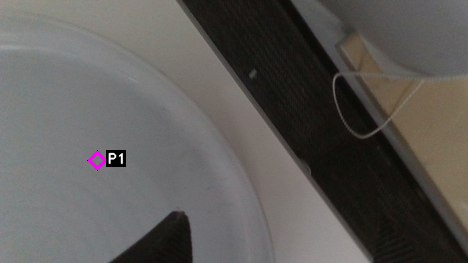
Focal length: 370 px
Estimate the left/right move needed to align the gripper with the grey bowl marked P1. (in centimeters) left: 6.9
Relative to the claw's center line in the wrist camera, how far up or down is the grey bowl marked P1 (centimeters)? up: 1.6
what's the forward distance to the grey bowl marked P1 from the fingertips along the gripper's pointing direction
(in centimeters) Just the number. 3.1
